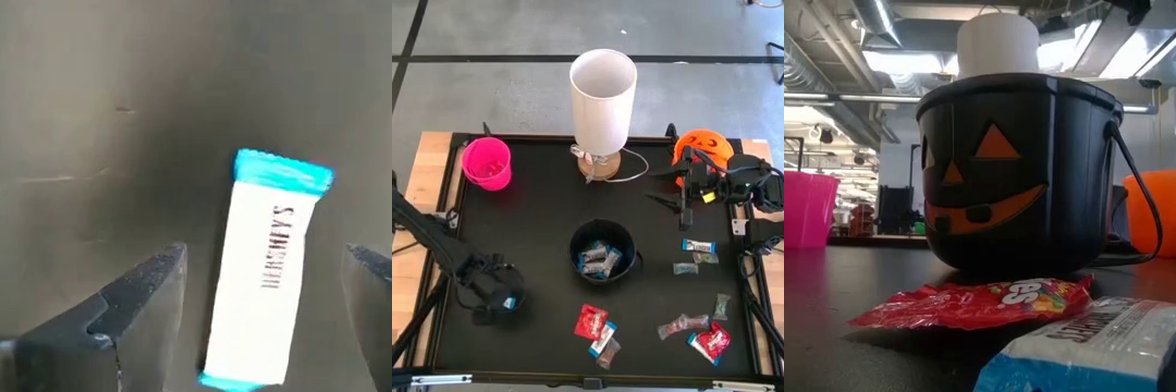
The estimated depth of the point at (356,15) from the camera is 0.14 m.
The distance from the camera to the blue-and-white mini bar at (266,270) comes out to 0.14 m.
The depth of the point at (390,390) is 0.07 m.
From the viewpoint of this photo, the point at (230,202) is 0.15 m away.
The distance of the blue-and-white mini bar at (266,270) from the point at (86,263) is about 0.07 m.
